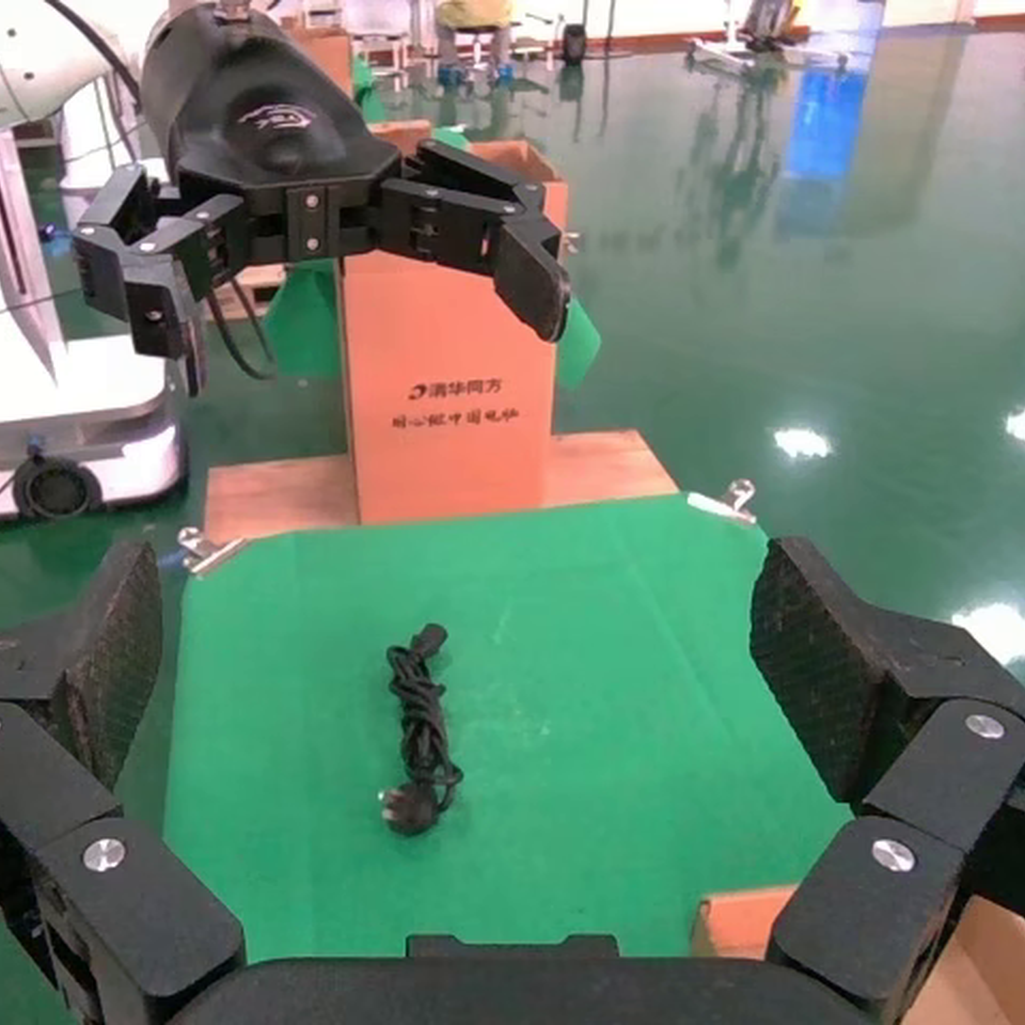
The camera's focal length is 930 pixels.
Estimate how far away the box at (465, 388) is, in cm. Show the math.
Physical size ≈ 39.8 cm
Edge pixels: (347, 388), (552, 388)
Size in the image = 552 − 347 = 205 px
Depth = focal length × physical size / size in the image = 930 × 39.8 / 205 = 180.6 cm
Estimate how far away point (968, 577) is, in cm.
181.6
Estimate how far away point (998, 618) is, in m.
1.72
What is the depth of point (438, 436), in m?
1.85
